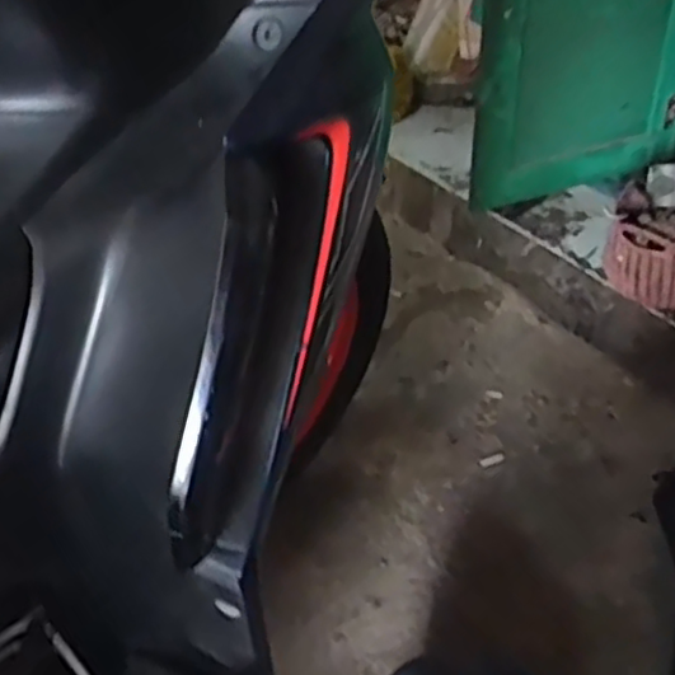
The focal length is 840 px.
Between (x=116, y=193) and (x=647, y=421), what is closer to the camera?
(x=116, y=193)

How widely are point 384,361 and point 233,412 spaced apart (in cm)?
90.5

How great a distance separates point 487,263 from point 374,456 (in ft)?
1.622

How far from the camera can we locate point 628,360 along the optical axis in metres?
1.295

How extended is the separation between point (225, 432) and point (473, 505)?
76.4cm

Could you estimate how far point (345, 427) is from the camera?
116.8 centimetres

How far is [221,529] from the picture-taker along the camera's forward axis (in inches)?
17.70

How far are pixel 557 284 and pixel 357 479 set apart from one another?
1.562ft

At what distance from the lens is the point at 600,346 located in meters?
1.321

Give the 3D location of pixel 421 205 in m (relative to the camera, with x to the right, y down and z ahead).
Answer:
(0.158, -0.250, 1.580)

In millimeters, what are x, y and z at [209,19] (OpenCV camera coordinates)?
(-73, -181, 466)

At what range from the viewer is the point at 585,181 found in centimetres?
150.3

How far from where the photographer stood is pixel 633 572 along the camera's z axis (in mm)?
1021

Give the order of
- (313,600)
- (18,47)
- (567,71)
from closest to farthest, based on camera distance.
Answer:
(18,47)
(313,600)
(567,71)

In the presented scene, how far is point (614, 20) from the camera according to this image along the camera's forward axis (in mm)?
1240

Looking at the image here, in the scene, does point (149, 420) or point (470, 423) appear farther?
point (470, 423)

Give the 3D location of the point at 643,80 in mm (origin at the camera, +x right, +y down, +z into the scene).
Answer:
(483, -405, 1316)

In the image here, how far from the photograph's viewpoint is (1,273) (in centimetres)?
42.1

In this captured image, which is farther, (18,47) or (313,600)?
(313,600)

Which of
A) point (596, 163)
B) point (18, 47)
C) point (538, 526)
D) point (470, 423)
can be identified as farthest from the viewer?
point (596, 163)

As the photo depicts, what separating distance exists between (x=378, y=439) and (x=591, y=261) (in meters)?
0.457

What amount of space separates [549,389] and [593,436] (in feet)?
0.318

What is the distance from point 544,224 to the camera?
4.608 feet
